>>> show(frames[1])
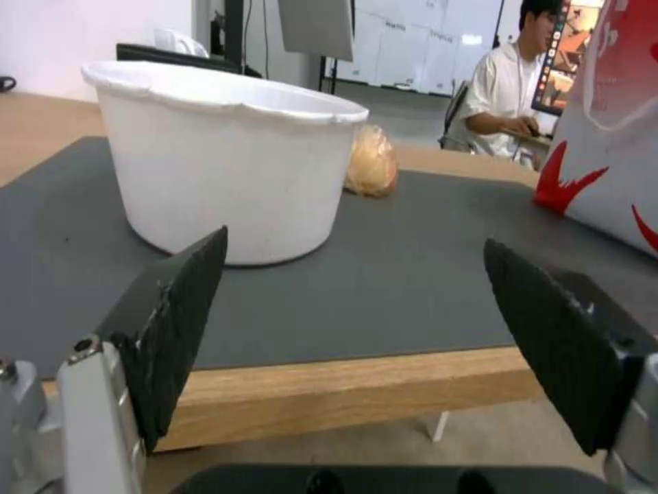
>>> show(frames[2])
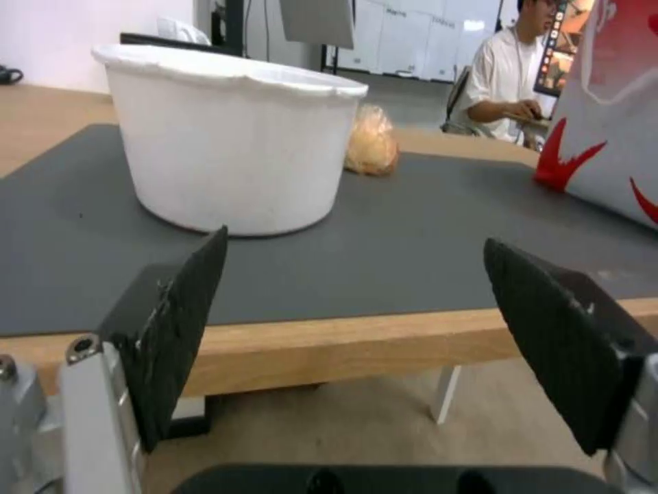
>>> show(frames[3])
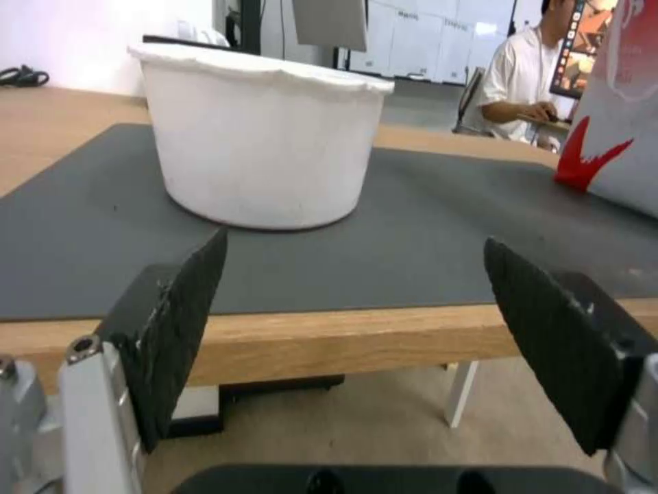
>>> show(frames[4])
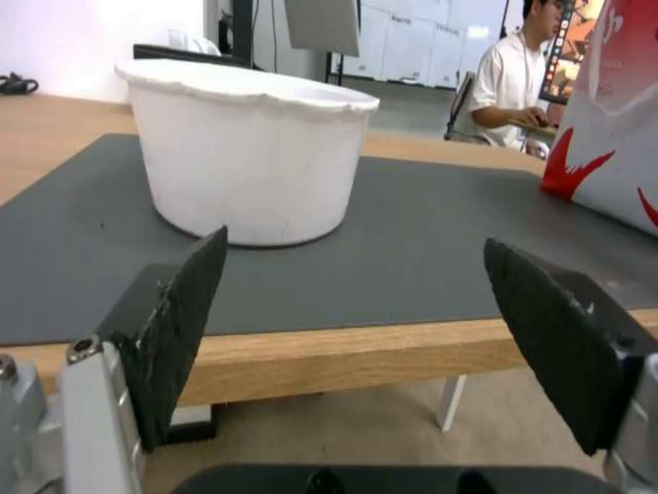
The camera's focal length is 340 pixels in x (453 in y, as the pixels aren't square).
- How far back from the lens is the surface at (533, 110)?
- about 169.5 cm
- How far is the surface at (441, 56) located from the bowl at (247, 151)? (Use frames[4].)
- about 323.1 cm
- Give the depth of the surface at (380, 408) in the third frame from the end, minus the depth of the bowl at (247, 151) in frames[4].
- 96.9 cm
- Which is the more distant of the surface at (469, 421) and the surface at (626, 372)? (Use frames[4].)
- the surface at (469, 421)
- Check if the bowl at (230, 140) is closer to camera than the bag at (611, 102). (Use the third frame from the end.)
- yes
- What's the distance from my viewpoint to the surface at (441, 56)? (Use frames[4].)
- about 302.3 cm
